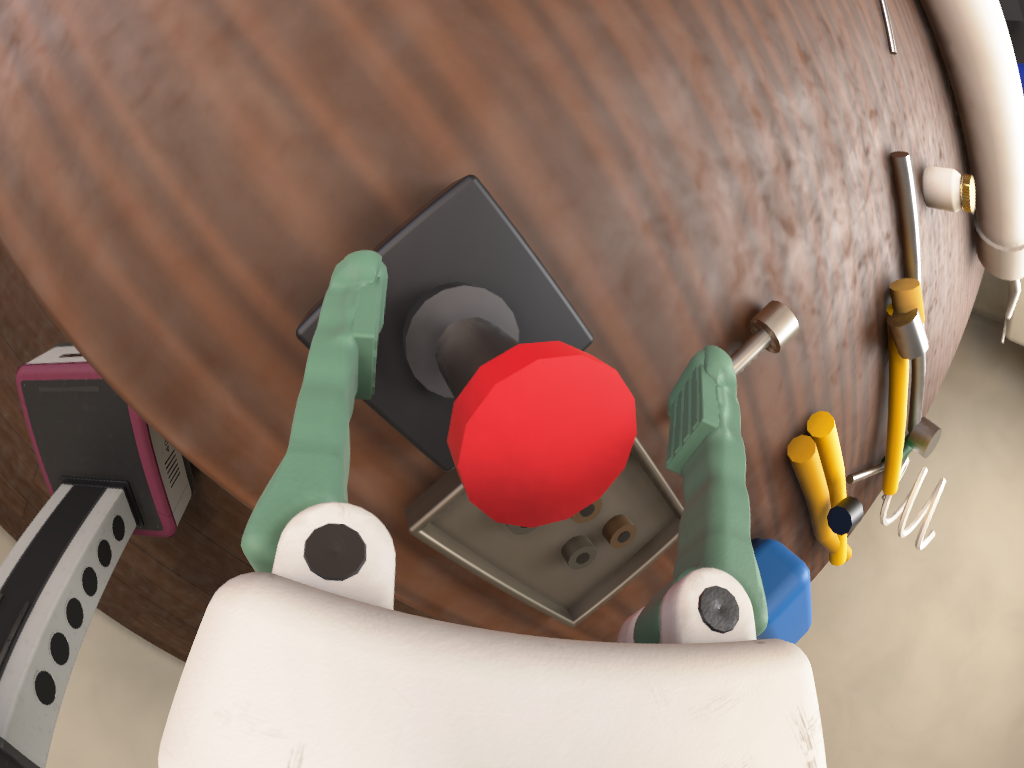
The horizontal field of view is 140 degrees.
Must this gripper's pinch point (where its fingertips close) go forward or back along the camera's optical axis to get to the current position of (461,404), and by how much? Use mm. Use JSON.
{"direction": "back", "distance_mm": 38}

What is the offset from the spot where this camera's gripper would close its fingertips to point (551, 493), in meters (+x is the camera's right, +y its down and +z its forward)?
(0.001, 0.045, -0.030)

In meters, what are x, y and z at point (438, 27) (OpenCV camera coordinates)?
(-0.040, -0.192, 0.166)

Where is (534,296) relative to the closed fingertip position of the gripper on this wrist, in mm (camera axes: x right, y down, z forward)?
(2, -26, 67)

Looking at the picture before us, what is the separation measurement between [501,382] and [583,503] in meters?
0.045

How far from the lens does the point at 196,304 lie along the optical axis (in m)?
0.177

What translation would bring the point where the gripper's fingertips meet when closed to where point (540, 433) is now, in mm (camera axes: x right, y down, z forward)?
(-3, 28, -38)

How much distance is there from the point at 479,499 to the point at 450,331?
3.11 inches

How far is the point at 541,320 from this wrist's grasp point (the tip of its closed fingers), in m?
0.074

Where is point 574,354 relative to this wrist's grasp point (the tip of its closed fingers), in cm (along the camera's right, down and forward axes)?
(0.5, 1.0, -4.1)

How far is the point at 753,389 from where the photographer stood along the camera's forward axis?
345mm

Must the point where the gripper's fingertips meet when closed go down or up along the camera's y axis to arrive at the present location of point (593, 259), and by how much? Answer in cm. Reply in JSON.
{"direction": "up", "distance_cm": 5.9}

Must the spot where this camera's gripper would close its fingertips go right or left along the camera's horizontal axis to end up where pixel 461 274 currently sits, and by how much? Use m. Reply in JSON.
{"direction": "left", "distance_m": 0.032}

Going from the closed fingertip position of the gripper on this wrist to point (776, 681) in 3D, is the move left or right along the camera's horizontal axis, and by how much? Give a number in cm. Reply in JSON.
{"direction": "right", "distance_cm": 2.7}

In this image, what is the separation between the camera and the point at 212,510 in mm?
937

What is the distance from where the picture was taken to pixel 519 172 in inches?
8.35

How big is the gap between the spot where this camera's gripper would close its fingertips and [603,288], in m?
0.137

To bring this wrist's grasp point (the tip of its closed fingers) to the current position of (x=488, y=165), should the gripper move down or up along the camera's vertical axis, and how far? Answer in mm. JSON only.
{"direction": "up", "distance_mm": 101}

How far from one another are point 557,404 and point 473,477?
0.084 feet

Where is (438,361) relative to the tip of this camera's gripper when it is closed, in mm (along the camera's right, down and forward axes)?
(-38, 8, 26)
